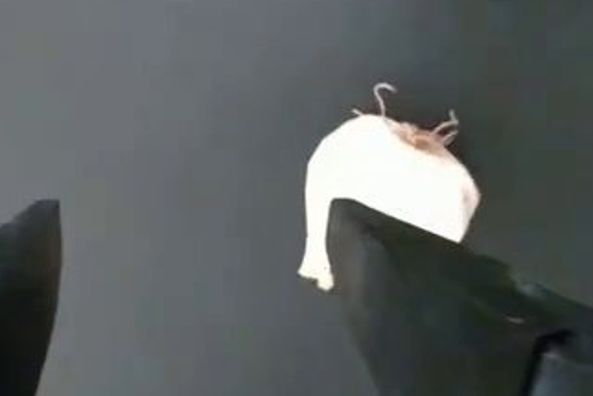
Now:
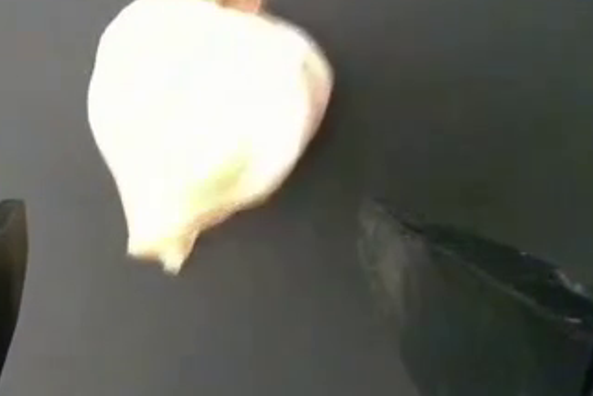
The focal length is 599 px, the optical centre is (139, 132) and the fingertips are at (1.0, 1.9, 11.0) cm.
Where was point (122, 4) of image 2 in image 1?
[340, 123]
